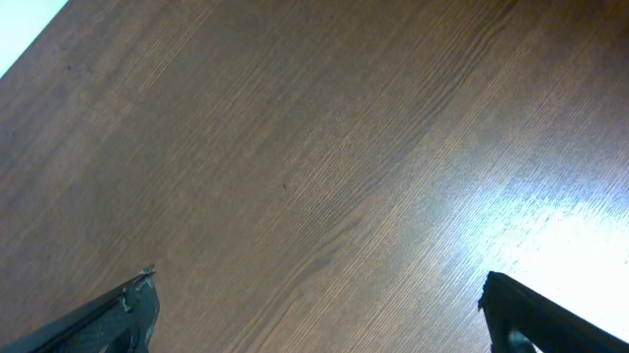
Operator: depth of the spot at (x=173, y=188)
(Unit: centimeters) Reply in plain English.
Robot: Depth: 34.7 cm.
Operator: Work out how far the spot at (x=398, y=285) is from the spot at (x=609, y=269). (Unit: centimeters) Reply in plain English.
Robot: About 21.3 cm, straight-line.
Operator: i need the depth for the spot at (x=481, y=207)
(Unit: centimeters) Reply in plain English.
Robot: The depth is 33.5 cm.
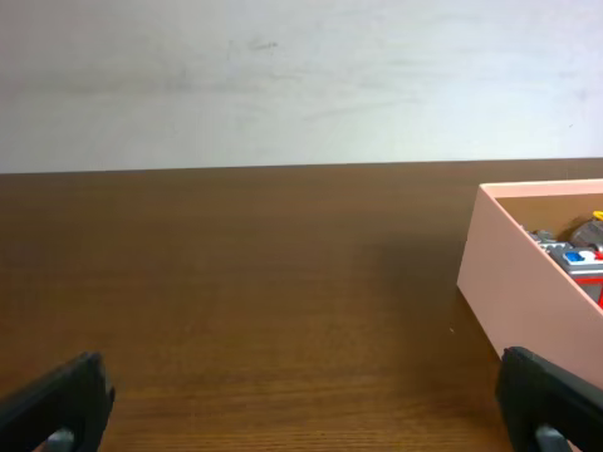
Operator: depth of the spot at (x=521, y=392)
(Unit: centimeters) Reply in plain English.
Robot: Depth: 8.5 cm.
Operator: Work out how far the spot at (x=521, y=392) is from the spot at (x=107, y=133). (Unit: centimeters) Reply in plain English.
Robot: About 62.6 cm, straight-line.
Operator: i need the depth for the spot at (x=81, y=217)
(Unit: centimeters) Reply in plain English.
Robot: The depth is 49.8 cm.
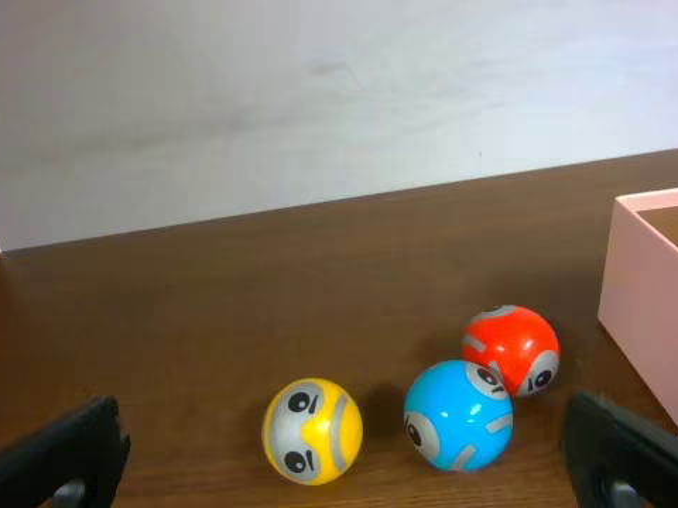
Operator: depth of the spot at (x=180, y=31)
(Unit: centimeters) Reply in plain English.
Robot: Depth: 53.7 cm.
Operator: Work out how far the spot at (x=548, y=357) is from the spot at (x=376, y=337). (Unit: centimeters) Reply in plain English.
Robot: About 13.8 cm, straight-line.
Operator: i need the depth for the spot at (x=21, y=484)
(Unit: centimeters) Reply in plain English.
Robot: The depth is 6.7 cm.
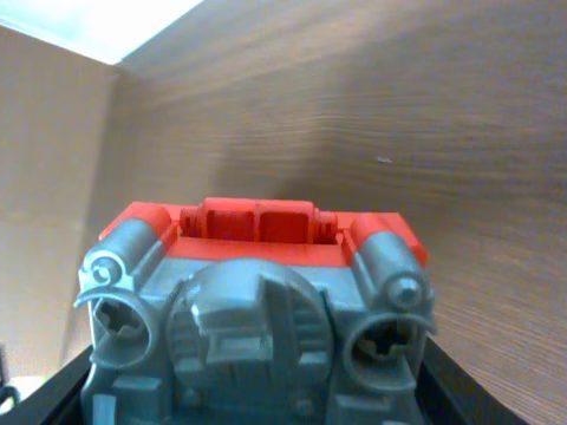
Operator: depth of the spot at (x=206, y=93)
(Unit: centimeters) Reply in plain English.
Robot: Depth: 49.4 cm.
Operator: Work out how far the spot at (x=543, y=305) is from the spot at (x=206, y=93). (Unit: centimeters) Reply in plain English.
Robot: About 42.8 cm, straight-line.
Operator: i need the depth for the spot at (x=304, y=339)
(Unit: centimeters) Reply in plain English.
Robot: The depth is 6.4 cm.
